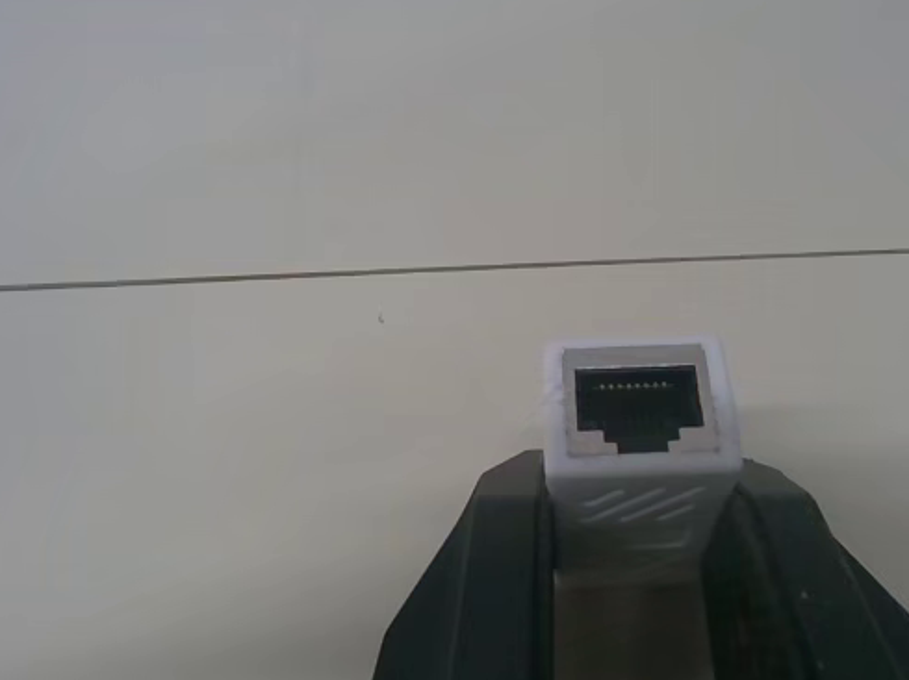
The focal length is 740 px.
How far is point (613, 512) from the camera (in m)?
0.08
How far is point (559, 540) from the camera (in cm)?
8.6
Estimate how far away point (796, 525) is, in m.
0.07
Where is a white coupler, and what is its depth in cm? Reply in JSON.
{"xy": [640, 425], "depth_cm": 7.9}
